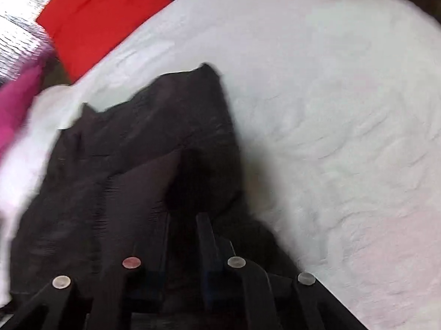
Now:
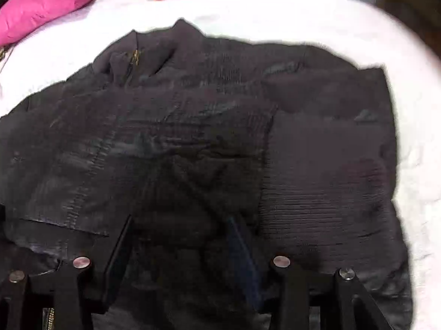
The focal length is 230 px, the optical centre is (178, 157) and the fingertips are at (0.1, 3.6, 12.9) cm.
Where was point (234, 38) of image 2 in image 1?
[120, 99]
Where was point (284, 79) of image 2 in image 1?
[136, 131]
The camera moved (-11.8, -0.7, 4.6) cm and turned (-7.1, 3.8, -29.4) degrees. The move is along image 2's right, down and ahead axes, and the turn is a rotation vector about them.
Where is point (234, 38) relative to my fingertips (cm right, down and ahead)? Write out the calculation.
Same point in image 1: (120, 99)
Lens distortion: too large to triangulate
Depth by eye ≈ 26.8 cm
Right of the camera ≈ 7.4 cm
Down from the camera ≈ -15.8 cm
Offset = (right, down, depth) − fingertips = (7.4, -15.8, 26.8) − (0.1, 3.6, 12.9) = (7.3, -19.4, 13.9) cm
Between the fingers? no
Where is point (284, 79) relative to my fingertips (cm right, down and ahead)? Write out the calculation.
Same point in image 1: (136, 131)
Lens distortion: too large to triangulate
Depth by eye ≈ 17.1 cm
Right of the camera ≈ 8.9 cm
Down from the camera ≈ -6.5 cm
Offset = (right, down, depth) − fingertips = (8.9, -6.5, 17.1) − (0.1, 3.6, 12.9) = (8.8, -10.1, 4.2) cm
Between the fingers? no
